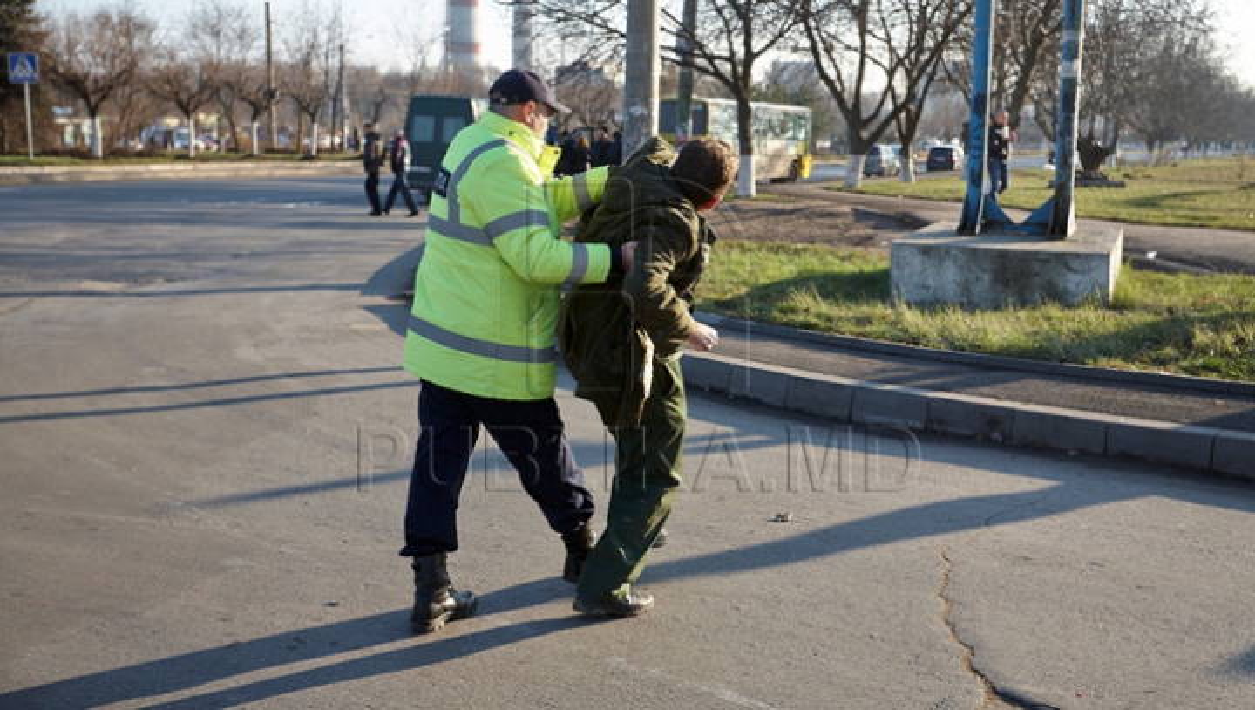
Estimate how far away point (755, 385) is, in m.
7.570
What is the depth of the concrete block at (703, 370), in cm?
790.4
